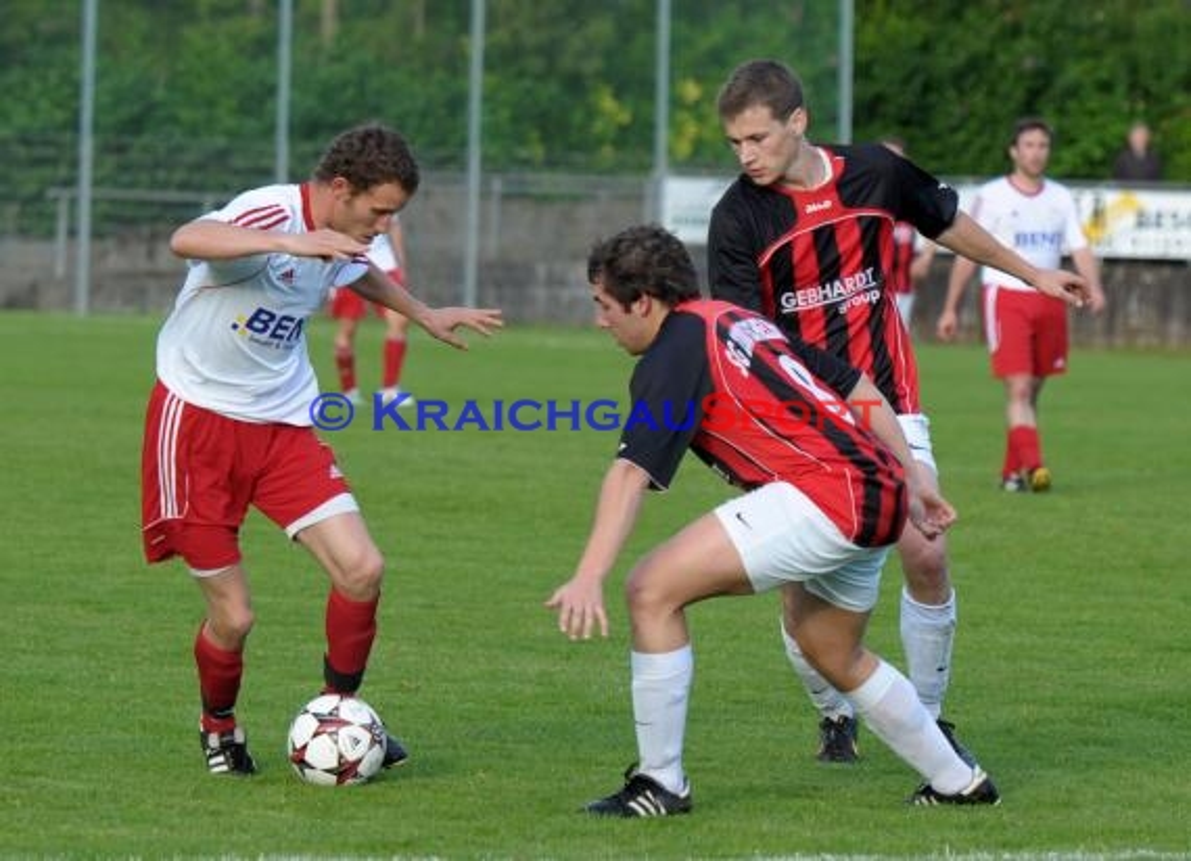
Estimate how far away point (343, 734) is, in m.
15.109
